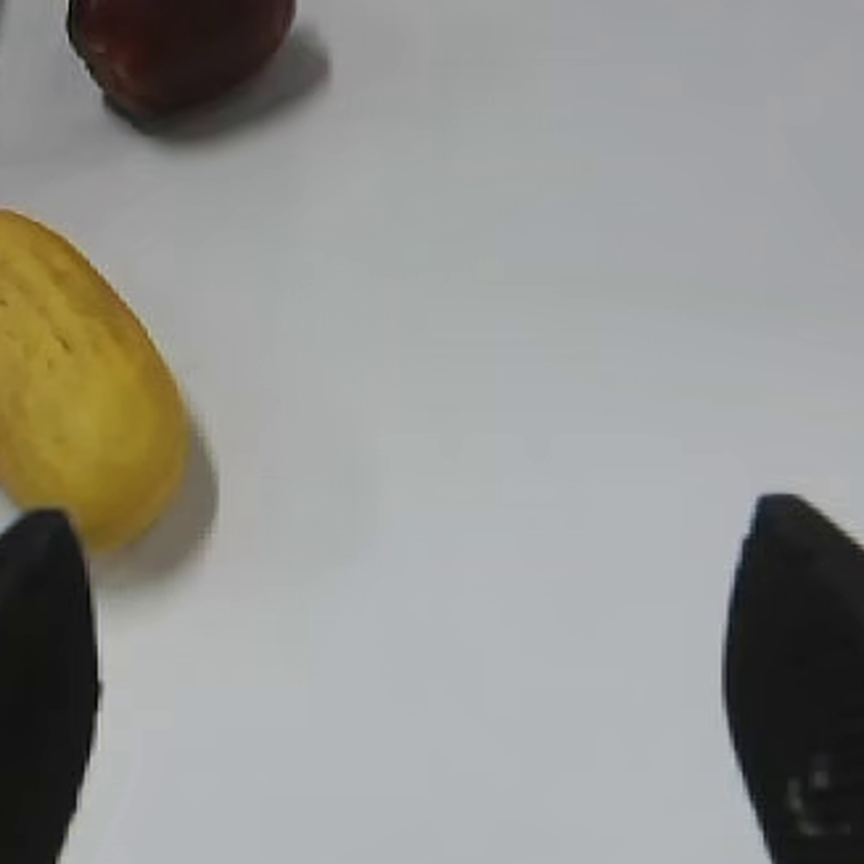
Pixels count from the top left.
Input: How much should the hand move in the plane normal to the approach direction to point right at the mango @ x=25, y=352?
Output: left 10.0 centimeters / down 7.0 centimeters
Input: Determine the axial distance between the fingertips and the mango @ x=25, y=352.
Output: approx. 21.2 centimeters
